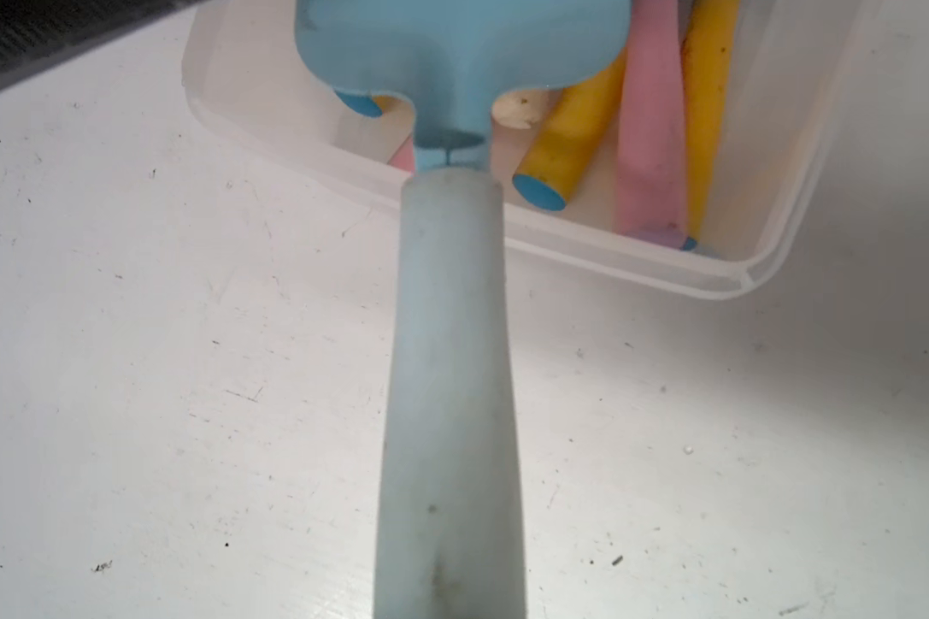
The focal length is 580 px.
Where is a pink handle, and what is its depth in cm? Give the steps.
Location: (654, 90)
Opposite edges: (620, 111), (684, 111)
Size in the image = 684 − 620 = 64 px
True size ≈ 2.3 cm
Distance = focal length × true size ÷ size in the image = 580 × 2.3 ÷ 64 = 20.8 cm
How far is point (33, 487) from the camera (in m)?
0.284
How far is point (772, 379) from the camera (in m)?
0.235
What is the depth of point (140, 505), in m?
0.273
